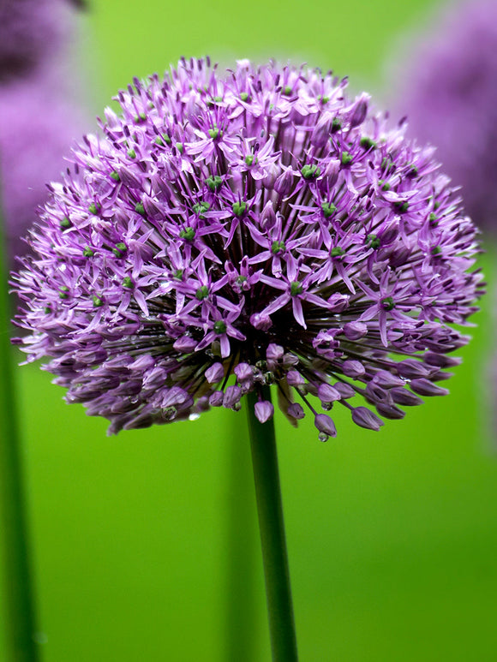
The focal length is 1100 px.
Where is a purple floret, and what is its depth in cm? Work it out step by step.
Position in the image: (247, 255)
Opposite edges: (24, 262), (476, 252)
Size in the image = √((476 - 24)² + (262 - 252)²) = 452 px
True size ≈ 10.0 cm
Distance from the camera = focal length · true size / size in the image = 1100 · 10.0 / 452 = 24.3 cm
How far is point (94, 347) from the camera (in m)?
0.240
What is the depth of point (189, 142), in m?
0.243
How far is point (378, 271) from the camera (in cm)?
24.4
